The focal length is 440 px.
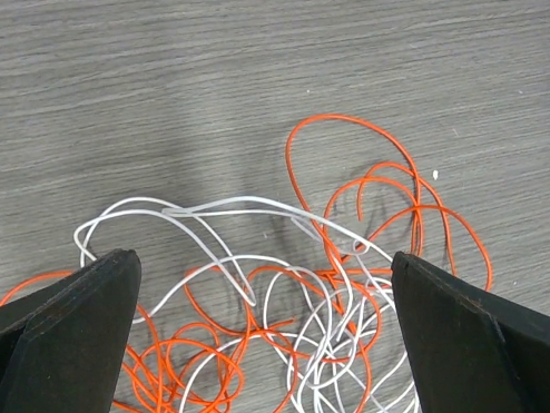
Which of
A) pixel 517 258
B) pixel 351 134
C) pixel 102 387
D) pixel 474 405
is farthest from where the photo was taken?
pixel 517 258

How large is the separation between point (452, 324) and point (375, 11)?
0.21m

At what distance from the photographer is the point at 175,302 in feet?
0.78

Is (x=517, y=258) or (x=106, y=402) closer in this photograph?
(x=106, y=402)

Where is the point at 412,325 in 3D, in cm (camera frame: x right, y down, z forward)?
(4.1, 3.6, 13.1)

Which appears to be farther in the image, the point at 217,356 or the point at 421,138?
the point at 421,138

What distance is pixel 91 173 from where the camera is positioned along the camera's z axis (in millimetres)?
224

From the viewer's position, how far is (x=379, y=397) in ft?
0.90

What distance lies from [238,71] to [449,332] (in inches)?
7.12

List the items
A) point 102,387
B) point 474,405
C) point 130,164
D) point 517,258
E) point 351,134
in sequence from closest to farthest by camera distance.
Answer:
point 474,405 → point 102,387 → point 130,164 → point 351,134 → point 517,258

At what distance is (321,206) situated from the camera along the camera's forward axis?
0.837ft

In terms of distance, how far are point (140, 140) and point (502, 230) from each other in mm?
233

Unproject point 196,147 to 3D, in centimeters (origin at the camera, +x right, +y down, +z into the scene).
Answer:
(-4.2, -3.2, 23.6)

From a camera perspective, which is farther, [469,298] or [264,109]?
[264,109]

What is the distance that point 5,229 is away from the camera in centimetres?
21.6

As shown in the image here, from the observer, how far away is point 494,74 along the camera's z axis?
27.7cm

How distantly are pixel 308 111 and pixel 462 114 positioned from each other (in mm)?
101

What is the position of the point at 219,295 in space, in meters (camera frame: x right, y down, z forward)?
(-0.031, 0.050, 0.244)

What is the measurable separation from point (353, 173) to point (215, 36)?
0.357 feet

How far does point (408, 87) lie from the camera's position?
26.4 cm

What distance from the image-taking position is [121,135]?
22.7 centimetres

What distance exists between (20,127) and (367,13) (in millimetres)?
198

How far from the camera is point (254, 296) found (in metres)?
0.25
